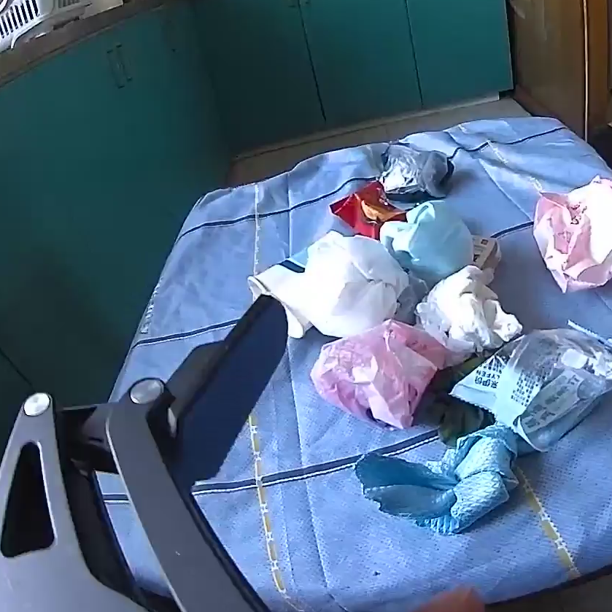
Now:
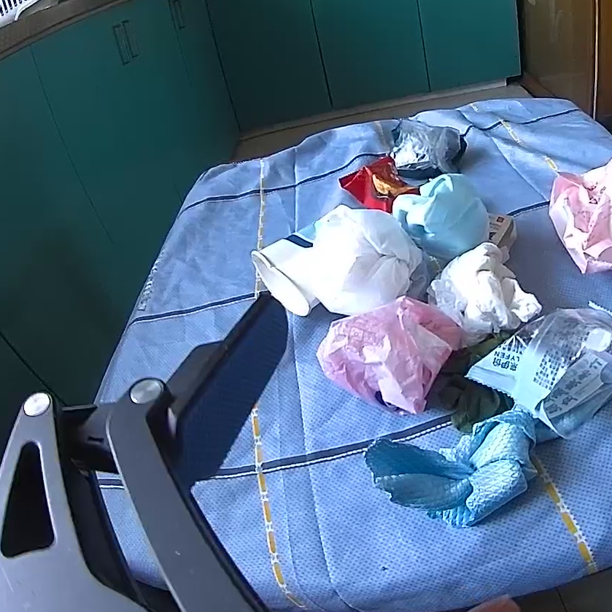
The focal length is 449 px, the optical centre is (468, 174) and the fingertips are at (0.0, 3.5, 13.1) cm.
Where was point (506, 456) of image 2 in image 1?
[487, 468]
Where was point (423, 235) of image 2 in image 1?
[408, 260]
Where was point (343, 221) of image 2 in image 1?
[333, 248]
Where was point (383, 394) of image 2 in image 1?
[373, 411]
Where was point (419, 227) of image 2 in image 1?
[405, 253]
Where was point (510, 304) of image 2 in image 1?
[492, 324]
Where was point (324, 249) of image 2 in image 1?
[315, 274]
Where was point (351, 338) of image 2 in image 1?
[341, 360]
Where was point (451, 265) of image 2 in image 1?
[437, 288]
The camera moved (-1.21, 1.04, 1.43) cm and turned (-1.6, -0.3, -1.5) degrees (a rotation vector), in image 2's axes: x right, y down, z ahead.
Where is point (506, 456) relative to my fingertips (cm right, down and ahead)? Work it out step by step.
Match in image 1: (487, 468)
Lens distortion: too large to triangulate
Depth by eye ≈ 19.7 cm
Right of the camera ≈ 2.0 cm
Down from the camera ≈ 14.5 cm
From the fingertips = (right, down, depth) − fingertips = (2.0, 14.5, 19.7) − (0.0, 3.5, 13.1) = (2.0, 11.0, 6.6) cm
Would closing now pinch that exact spot? no
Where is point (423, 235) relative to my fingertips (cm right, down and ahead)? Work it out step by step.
Match in image 1: (408, 260)
Lens distortion: small
Without the rotation = (408, 260) rotated by (1.6, 0.3, 1.5) degrees = (409, 245)
Shift in x = 409 − 423 = -14 px
Pixels from centre = 409 − 468 = -59 px
Depth = (focal length × move right − pixels from centre × move ahead) / shift = (449 × (-1.21) − (-59) × 1.43) / (-14) = (-543.29 − (-84.37)) / (-14) = -458.92 / (-14) = 32.8 cm
Right of the camera = (x − centre x) × depth / focal length = (423 − 468) × 32.8 / 449 = -3.3 cm
Down from the camera = (y − centre y) × depth / focal length = (235 − 174) × 32.8 / 449 = 4.5 cm
From the fingertips = (right, down, depth) − fingertips = (-3.3, 4.5, 32.8) − (0.0, 3.5, 13.1) = (-3.3, 1.0, 19.7) cm
Would closing now pinch that exact spot? no
